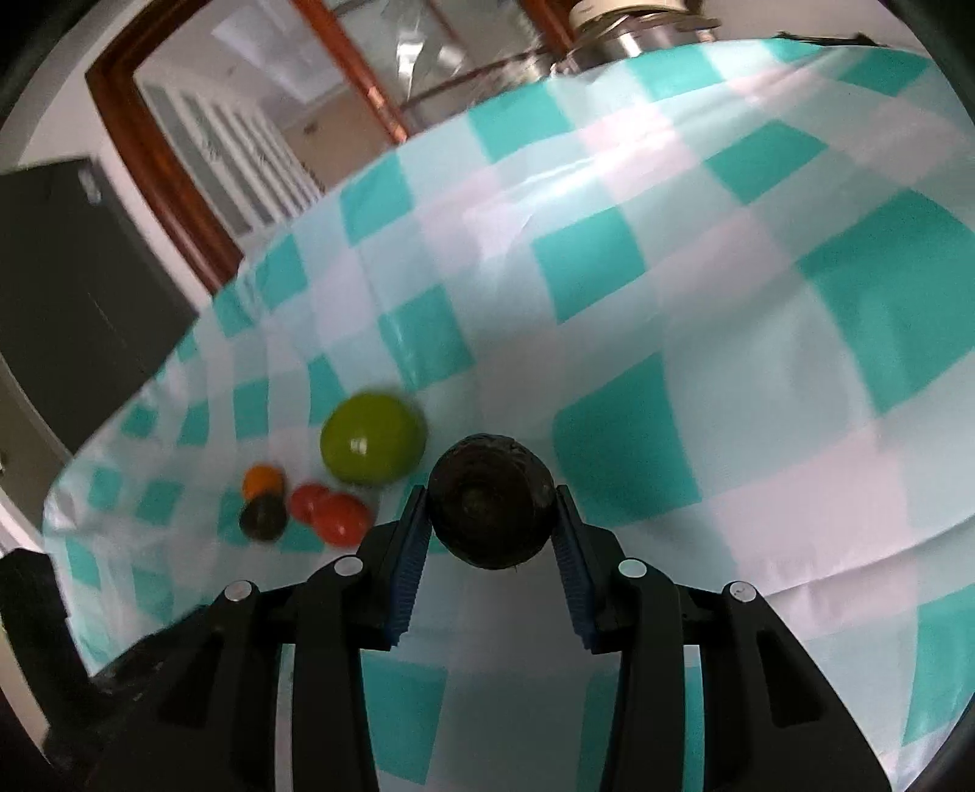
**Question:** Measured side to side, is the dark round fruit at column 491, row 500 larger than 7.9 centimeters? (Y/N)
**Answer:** N

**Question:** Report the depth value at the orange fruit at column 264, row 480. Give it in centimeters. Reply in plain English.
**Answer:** From the lens, the orange fruit at column 264, row 480 is about 26.6 centimeters away.

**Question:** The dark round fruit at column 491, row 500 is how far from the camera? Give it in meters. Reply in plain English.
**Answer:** Measured from the camera, the dark round fruit at column 491, row 500 is 0.103 meters away.

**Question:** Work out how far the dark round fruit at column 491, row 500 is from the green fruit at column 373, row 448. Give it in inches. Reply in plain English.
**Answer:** The distance separating the dark round fruit at column 491, row 500 and the green fruit at column 373, row 448 is roughly 4.5 inches.

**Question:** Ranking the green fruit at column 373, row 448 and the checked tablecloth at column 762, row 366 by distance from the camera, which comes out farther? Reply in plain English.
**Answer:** Between the green fruit at column 373, row 448 and the checked tablecloth at column 762, row 366, the one lying at greater depth is the green fruit.

